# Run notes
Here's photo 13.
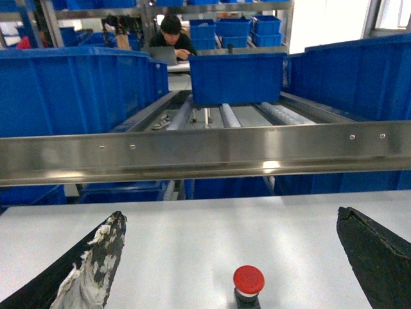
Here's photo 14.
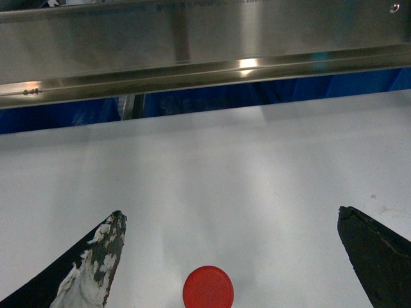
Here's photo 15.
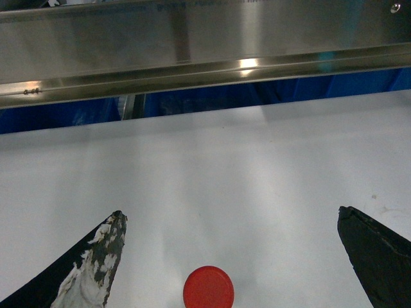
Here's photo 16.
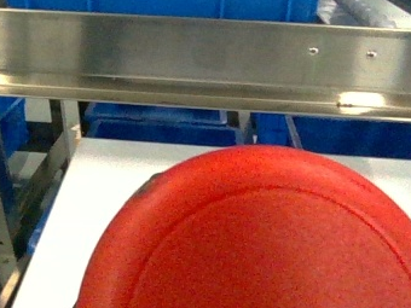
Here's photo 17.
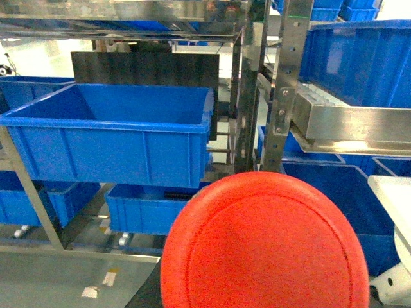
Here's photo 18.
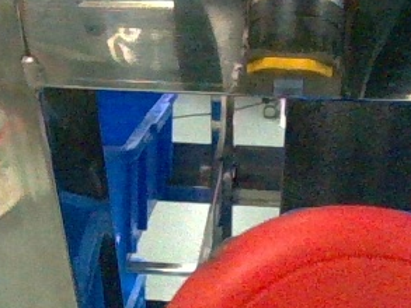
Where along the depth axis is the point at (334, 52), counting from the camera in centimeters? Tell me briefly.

Around 11.0 cm.

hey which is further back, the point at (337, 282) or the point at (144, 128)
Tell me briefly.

That would be the point at (144, 128).

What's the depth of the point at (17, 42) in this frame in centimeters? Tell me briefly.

11.7 cm or so.

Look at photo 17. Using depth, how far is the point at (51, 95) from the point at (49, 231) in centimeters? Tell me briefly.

Close to 46.8 cm.

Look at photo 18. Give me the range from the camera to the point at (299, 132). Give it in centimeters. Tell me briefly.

It's about 43.3 cm away.

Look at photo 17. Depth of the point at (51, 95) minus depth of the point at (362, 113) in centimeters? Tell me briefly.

I'd say 21.1 cm.

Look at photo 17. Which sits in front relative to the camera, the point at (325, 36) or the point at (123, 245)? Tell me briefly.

I'd say the point at (325, 36).

